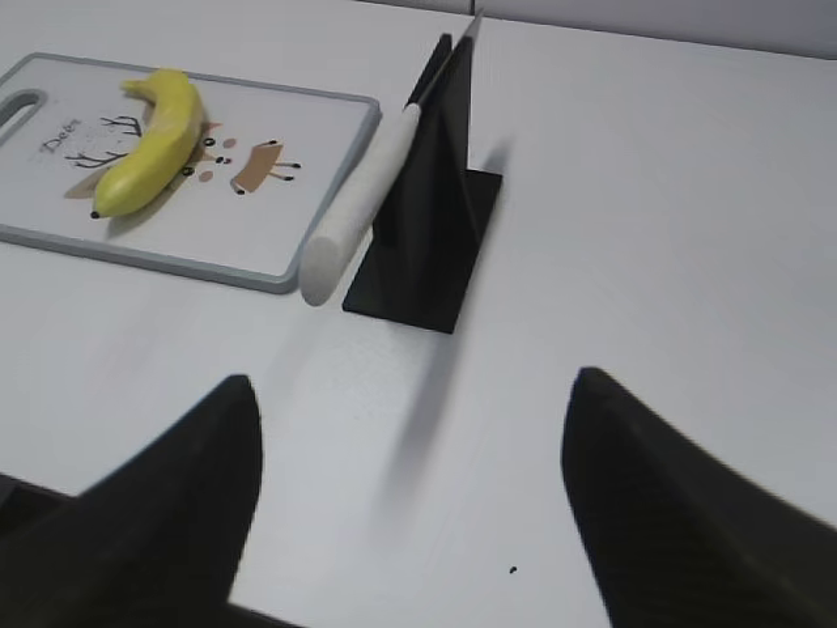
What is the fingertip distance to the handle at <330, 249> (cm)? Format: JSON
Answer: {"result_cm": 15.8}
The cutting board at <233, 219>: left or right of the hand? Format: JSON
Answer: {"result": "left"}
Is the cutting board at <233, 219> still farther away than 20 cm along the line the tool tip is pointing? Format: JSON
Answer: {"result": true}
